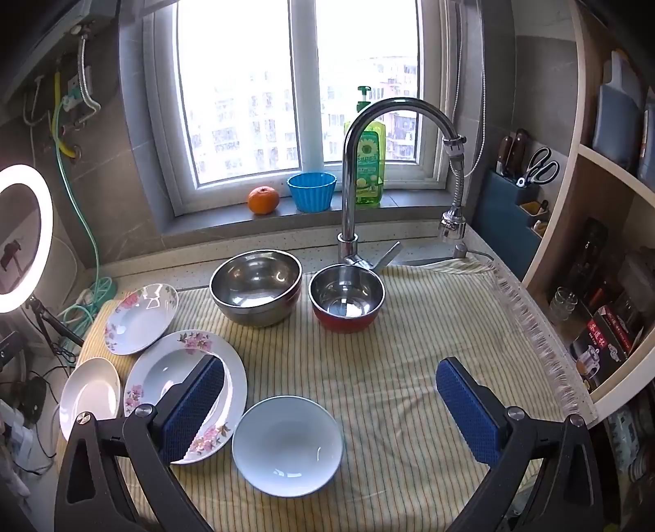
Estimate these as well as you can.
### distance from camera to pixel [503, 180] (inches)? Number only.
18.1

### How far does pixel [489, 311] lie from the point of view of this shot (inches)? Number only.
15.3

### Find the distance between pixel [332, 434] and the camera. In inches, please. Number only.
8.7

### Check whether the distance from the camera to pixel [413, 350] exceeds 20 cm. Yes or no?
yes

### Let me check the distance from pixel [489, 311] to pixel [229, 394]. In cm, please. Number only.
43.9

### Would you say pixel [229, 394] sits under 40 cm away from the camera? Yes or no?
yes

